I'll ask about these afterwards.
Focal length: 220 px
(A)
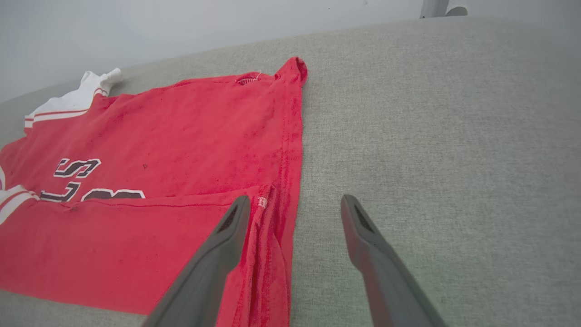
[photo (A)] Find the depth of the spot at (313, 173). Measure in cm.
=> 18.8 cm
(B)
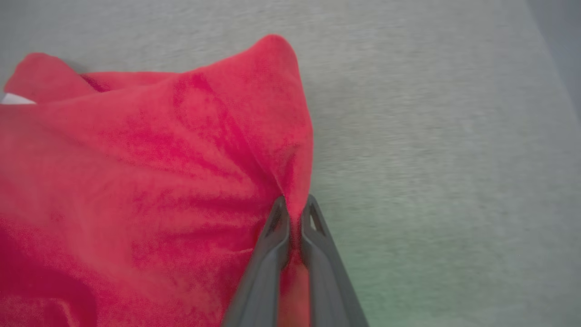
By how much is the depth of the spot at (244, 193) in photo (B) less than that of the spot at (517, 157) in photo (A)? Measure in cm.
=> 4.7 cm
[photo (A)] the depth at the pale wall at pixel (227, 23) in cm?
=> 45.4 cm
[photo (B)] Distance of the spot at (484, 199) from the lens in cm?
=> 12.6 cm
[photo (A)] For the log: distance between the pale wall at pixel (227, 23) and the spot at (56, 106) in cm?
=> 33.2 cm
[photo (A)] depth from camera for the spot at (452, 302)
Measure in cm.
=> 13.2 cm
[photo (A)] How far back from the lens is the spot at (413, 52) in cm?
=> 24.3 cm
